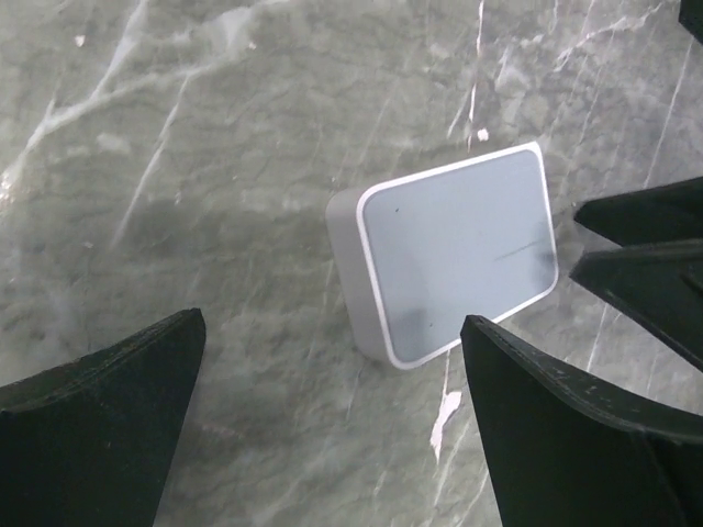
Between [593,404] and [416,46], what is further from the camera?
[416,46]

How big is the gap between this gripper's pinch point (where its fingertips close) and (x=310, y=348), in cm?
3.3

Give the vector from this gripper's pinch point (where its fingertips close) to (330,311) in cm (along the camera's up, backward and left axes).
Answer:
(0.0, -3.3, 0.2)

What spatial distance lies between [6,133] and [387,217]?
0.114 metres

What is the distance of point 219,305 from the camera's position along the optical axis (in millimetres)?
159

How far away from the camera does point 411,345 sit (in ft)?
0.573

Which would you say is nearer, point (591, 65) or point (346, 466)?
point (346, 466)

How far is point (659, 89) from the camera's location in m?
0.308

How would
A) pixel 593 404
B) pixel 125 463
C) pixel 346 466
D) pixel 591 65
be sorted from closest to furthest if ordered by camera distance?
pixel 593 404 → pixel 125 463 → pixel 346 466 → pixel 591 65

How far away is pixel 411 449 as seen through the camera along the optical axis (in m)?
0.208

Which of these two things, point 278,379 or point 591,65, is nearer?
point 278,379

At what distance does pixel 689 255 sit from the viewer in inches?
6.48

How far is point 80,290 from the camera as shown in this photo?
0.137 meters

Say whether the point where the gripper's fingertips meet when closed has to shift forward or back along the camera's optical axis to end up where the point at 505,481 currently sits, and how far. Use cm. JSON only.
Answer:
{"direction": "back", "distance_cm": 4.0}

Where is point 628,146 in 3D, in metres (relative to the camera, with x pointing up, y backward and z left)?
(0.072, -0.291, -0.171)

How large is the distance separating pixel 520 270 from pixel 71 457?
0.580ft

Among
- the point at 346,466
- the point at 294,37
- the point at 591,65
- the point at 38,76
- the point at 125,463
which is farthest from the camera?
the point at 591,65

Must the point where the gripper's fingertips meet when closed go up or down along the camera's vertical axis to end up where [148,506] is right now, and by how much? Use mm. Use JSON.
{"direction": "down", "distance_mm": 40}

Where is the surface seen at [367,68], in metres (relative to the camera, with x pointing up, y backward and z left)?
(0.076, -0.186, -0.006)

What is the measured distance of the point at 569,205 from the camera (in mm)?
261

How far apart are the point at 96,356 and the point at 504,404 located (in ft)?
0.302

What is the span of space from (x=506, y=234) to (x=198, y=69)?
0.134 m

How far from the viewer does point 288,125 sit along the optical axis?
0.555 feet

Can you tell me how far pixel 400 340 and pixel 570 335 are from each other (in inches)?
5.67

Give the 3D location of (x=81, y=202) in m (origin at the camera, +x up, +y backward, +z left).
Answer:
(0.018, -0.136, 0.078)

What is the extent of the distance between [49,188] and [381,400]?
141 millimetres

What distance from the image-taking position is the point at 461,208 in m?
0.185
